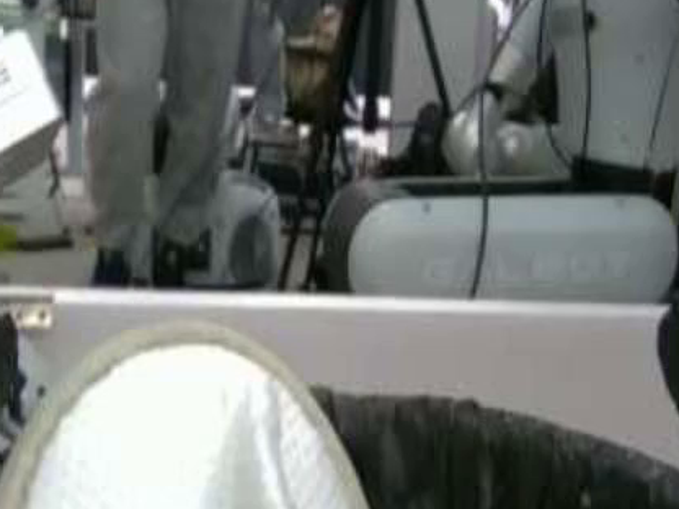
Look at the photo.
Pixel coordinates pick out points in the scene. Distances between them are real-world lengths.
Prompt: Next, the distance between the spot at (x=617, y=41) and the spot at (x=53, y=227).
Response: It comes to 83.8 inches.

Prompt: Next, the distance between the spot at (x=511, y=204) and the spot at (x=377, y=216).
Response: It comes to 7.5 inches.

Prompt: Next, the distance between the spot at (x=529, y=232) and the spot at (x=227, y=128).
Response: It comes to 47.2 inches.

